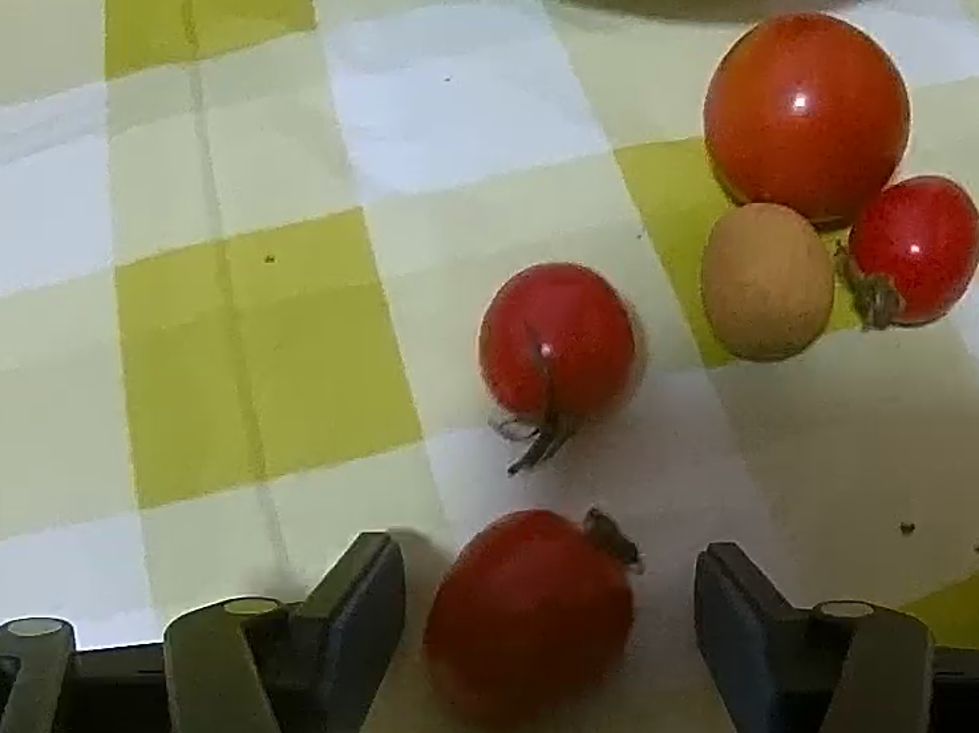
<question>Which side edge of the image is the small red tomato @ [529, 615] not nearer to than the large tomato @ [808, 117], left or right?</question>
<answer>Right</answer>
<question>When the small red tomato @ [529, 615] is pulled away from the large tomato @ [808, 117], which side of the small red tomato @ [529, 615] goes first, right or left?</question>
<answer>Left</answer>
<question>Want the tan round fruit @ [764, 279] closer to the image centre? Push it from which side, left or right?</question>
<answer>Right</answer>
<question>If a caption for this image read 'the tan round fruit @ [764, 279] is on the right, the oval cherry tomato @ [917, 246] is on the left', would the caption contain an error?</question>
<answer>Yes</answer>
